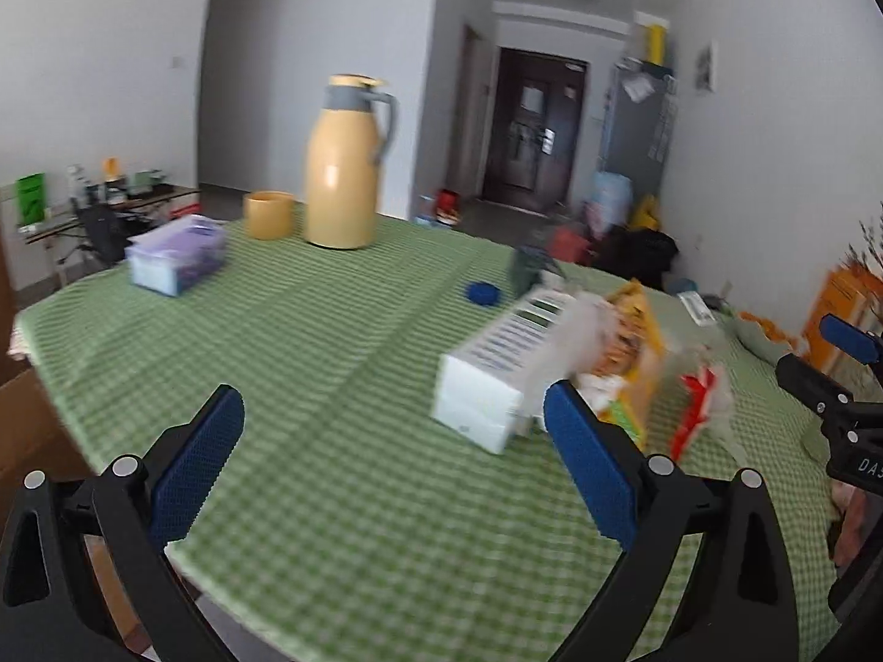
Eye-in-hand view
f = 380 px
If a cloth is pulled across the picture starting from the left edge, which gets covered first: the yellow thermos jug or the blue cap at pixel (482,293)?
the yellow thermos jug

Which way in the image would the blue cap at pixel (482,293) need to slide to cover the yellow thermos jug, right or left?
left

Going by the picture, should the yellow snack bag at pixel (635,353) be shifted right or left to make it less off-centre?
left

